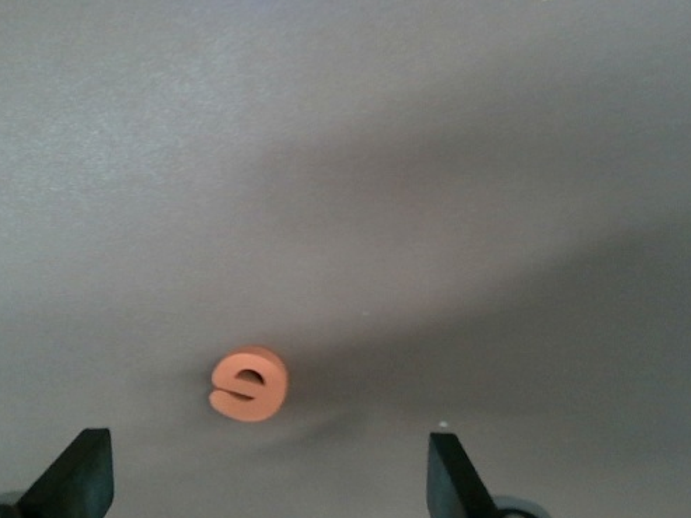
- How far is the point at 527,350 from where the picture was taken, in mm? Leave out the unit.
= 188
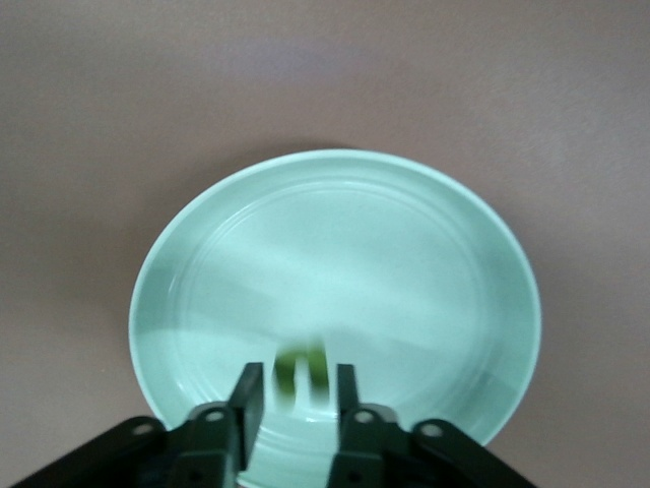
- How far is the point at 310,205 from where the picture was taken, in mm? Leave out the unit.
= 184
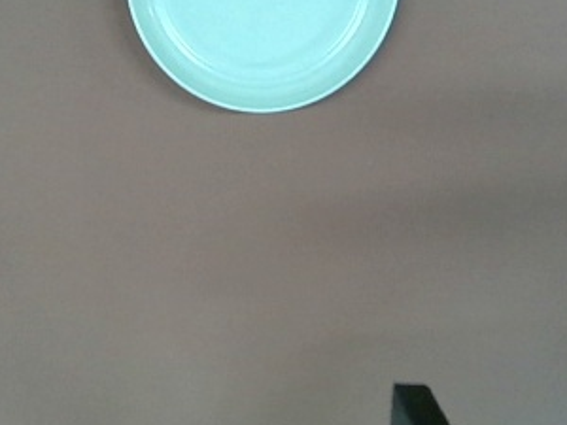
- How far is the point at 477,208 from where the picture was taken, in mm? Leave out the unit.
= 624
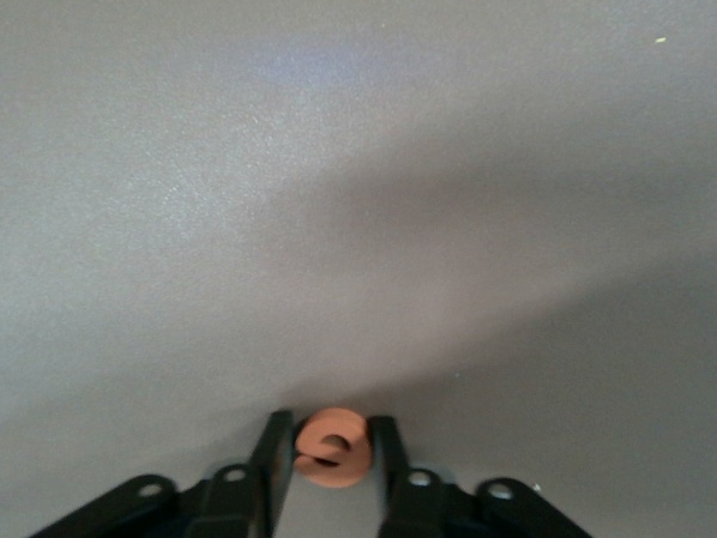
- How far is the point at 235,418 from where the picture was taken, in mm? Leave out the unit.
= 159
